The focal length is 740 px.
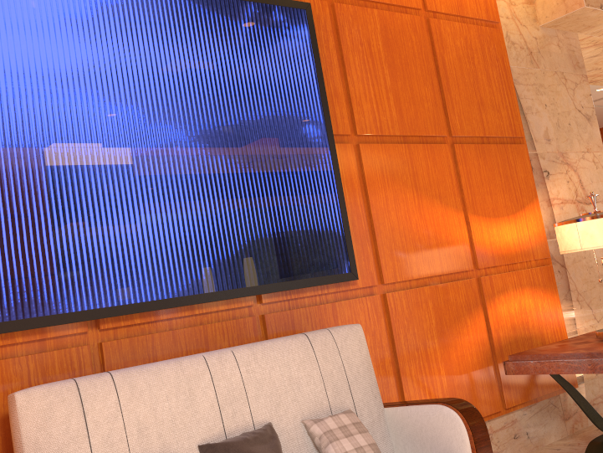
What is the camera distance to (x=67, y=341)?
9.14 feet

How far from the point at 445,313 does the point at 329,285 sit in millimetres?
850

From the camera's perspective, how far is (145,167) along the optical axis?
3.04m

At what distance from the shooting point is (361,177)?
13.0ft

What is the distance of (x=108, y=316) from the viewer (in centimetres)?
282

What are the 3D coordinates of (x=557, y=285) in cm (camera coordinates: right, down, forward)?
(166, 38, 498)

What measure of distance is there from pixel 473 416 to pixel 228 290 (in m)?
1.12

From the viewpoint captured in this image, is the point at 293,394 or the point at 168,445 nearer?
the point at 168,445

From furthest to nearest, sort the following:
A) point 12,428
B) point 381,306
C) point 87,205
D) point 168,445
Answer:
point 381,306 > point 87,205 > point 168,445 > point 12,428

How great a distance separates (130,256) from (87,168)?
0.39 meters

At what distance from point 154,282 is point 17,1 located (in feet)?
4.05

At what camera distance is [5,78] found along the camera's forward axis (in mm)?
2717

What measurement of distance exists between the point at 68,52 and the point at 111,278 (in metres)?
0.93

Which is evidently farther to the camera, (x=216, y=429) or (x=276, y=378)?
(x=276, y=378)

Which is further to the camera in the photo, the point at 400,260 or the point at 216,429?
the point at 400,260

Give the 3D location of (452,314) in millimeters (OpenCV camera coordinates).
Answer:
(834, 484, 4200)

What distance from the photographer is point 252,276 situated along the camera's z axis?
130 inches

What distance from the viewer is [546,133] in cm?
524

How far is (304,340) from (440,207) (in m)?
1.49

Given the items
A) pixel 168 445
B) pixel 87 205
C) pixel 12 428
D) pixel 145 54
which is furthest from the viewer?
pixel 145 54

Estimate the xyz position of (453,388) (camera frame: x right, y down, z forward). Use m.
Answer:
(0.81, 0.86, 4.10)

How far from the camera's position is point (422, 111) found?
4350 millimetres

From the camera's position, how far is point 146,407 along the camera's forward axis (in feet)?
8.60
